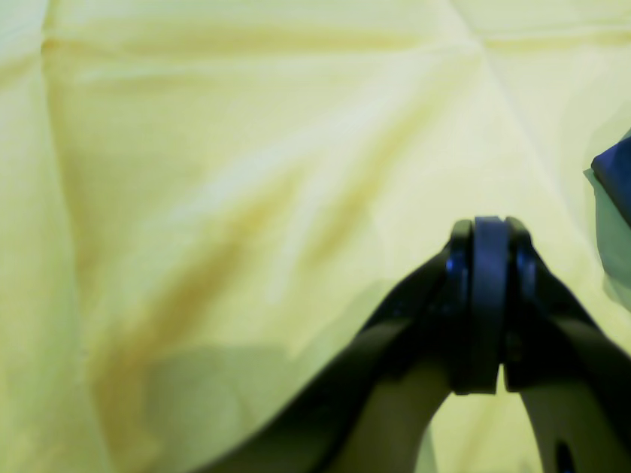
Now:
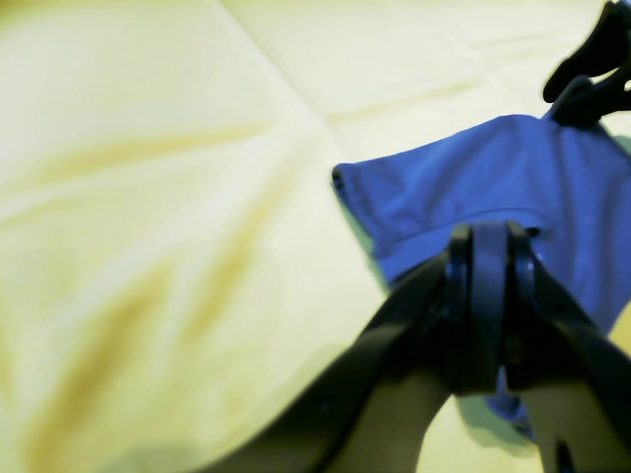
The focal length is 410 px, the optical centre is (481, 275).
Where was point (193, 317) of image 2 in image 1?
[320, 238]
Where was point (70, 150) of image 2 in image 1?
[216, 29]
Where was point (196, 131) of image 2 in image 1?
[347, 32]
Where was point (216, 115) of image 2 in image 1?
[369, 19]
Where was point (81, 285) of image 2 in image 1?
[208, 177]
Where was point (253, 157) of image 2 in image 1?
[402, 72]
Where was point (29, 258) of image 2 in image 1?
[159, 137]
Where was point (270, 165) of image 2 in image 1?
[419, 83]
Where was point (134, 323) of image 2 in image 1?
[256, 232]
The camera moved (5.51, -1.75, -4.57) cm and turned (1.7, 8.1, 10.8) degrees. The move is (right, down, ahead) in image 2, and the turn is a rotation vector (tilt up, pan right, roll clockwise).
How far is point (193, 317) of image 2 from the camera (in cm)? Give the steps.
In image 1: (320, 238)
Lens distortion: small
With the camera's turn undone = (320, 238) rotated by (-1.7, -8.1, -10.8) degrees = (246, 287)
Parallax in x = 246 − 193 = 53 px
Pixels from centre = 246 − 481 = -235 px
Depth = (focal length × move right − pixels from centre × move ahead) ÷ parallax = (410 × 5.51 − (-235) × (-4.57)) ÷ 53 = (2259.1 − 1073.95) ÷ 53 = 1185.15 ÷ 53 = 22.4 cm
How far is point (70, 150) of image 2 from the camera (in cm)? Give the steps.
In image 1: (216, 29)
Lens distortion: too large to triangulate
Depth by eye ≈ 23.6 cm
